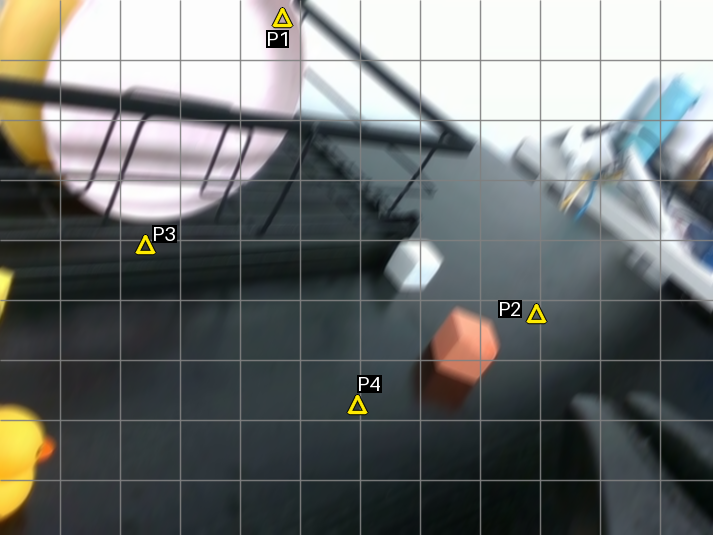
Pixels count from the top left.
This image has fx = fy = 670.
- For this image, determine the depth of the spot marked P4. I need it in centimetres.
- Around 45.3 cm.
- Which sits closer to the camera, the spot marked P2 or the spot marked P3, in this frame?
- The nearer one is the spot marked P3.
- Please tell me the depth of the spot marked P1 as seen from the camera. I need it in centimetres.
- The spot marked P1 sits about 48.3 cm away.
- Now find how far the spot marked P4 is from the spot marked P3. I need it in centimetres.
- Looks like 18.3 cm.
